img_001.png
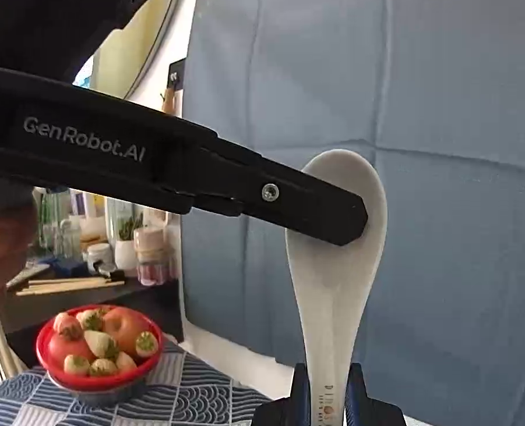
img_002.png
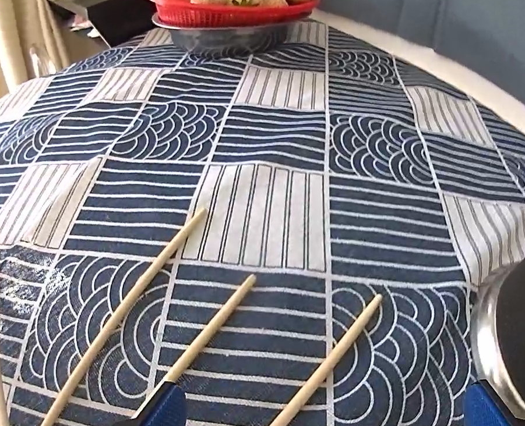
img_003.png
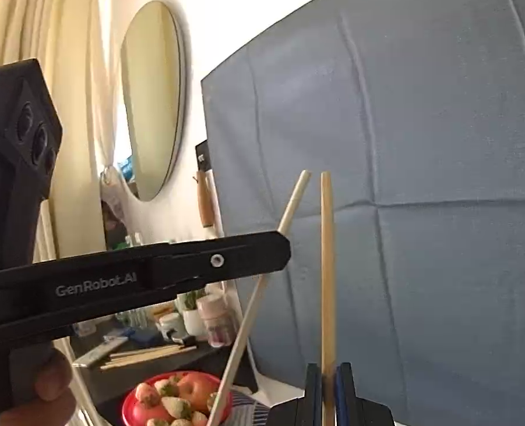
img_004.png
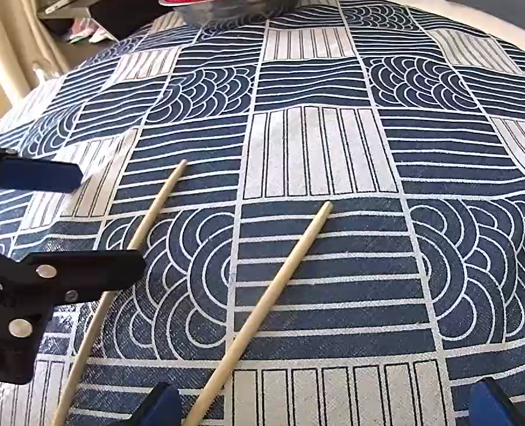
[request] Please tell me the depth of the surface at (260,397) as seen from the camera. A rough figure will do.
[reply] 4 in
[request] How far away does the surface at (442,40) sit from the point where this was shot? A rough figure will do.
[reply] 10 in
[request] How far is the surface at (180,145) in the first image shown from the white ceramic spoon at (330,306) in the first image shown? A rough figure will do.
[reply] 3 in
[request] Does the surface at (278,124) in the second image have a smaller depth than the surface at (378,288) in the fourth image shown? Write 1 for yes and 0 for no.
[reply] 0
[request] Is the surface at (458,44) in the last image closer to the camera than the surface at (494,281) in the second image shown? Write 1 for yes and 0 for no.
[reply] 0
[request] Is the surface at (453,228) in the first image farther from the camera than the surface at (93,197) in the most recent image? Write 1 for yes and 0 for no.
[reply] 1
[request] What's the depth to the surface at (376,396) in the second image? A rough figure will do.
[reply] 5 in
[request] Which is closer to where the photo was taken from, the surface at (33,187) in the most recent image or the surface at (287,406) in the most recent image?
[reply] the surface at (287,406) in the most recent image
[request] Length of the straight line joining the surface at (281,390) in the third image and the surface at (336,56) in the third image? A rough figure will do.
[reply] 22 in
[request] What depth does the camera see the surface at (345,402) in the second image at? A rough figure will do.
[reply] 5 in
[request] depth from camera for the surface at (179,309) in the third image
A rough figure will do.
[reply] 33 in
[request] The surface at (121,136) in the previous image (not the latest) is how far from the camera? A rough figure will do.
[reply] 49 in
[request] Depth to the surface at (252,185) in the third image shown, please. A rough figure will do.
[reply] 23 in
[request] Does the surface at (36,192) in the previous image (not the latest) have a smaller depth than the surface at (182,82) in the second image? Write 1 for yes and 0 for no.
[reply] 1
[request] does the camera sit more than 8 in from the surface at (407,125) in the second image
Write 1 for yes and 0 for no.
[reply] 1
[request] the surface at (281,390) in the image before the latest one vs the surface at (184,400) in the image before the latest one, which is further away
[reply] the surface at (281,390) in the image before the latest one
